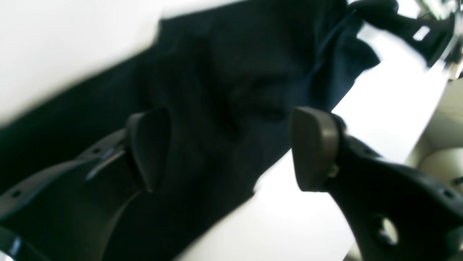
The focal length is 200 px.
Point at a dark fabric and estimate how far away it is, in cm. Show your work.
Position in the image: (248, 59)
Endpoints: (144, 52), (244, 201)
Size in the image = √((244 - 144)² + (201 - 52)²) = 179 px
Real size ≈ 16.7 cm
Distance from the camera = focal length · real size / size in the image = 200 · 16.7 / 179 = 18.7 cm
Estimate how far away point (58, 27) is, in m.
0.160
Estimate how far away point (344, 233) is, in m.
0.224
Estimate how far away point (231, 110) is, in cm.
17.7
